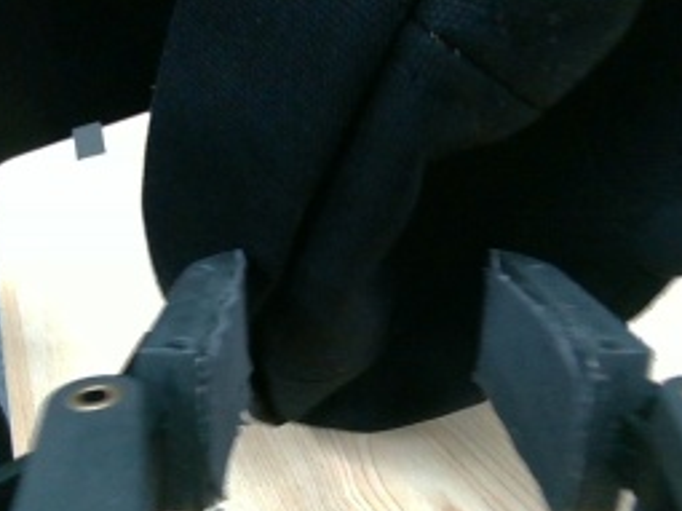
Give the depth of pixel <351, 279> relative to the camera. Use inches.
4.4 inches
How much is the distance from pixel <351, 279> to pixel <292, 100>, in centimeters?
3.5 centimeters
